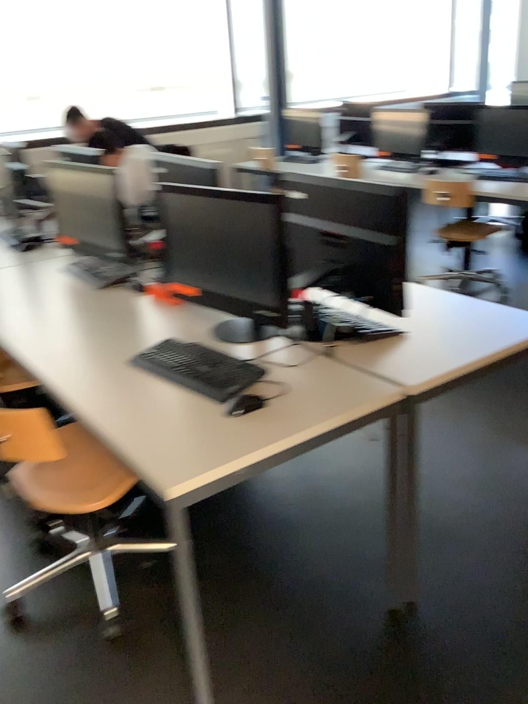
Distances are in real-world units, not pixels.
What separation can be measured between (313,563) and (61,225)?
1804 millimetres

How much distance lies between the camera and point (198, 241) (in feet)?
6.66

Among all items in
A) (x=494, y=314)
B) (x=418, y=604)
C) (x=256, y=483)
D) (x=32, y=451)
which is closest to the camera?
(x=418, y=604)

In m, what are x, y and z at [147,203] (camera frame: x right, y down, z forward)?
(-0.39, -0.50, 2.26)

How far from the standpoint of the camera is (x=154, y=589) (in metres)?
2.22

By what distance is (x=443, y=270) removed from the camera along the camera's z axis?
15.9 ft

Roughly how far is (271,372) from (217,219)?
0.46 m

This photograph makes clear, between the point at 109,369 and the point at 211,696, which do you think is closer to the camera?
the point at 211,696

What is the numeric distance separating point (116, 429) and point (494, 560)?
4.34 ft

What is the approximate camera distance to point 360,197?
1.96 meters

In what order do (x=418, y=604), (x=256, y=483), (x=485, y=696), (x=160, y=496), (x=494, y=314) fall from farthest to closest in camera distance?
(x=256, y=483), (x=494, y=314), (x=418, y=604), (x=485, y=696), (x=160, y=496)

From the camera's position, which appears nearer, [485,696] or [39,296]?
[485,696]

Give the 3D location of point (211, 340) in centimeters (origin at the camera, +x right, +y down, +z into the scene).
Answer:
(-17, -4, 216)

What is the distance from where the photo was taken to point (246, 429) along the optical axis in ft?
5.37

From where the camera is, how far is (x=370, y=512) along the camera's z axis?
249 centimetres

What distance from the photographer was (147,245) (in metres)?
2.25

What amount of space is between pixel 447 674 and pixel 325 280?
1.16 metres

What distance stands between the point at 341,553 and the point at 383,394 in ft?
2.49

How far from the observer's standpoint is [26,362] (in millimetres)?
2121

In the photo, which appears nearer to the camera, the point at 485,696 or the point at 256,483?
the point at 485,696

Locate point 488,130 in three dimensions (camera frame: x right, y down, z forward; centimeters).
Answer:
(151, -150, 456)

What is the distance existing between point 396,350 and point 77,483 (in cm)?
104

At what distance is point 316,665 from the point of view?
186cm
